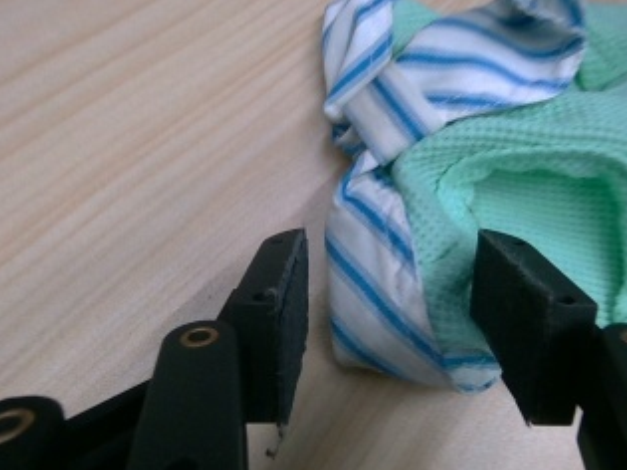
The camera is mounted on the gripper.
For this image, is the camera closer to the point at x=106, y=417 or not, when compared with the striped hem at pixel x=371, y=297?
yes
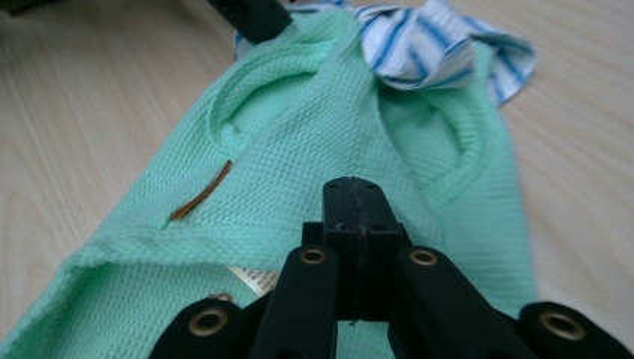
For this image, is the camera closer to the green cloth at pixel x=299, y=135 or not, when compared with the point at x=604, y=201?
yes
